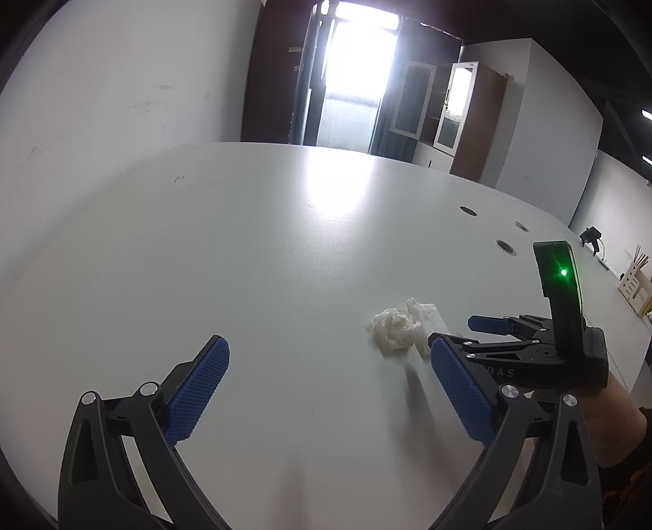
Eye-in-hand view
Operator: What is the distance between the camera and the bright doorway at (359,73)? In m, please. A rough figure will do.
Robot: The depth is 2.52 metres.
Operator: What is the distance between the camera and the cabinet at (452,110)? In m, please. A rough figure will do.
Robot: The depth is 2.01 metres.
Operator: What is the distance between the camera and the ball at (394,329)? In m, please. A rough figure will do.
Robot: The depth is 0.25 metres.
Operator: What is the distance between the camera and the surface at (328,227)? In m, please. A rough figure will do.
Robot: The depth is 0.42 metres.
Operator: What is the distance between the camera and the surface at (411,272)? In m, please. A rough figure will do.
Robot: The depth is 0.36 metres.
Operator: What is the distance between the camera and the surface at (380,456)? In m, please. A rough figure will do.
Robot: The depth is 0.16 metres.
